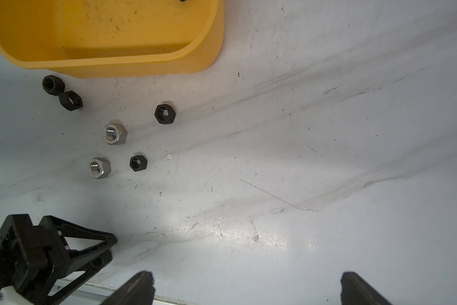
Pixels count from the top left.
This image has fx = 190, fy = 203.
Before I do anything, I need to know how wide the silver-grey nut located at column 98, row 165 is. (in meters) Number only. 0.027
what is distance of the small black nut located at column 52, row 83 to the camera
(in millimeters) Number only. 263
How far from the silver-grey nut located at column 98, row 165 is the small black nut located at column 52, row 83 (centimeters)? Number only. 12.2
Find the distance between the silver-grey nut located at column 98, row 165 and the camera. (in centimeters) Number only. 26.3
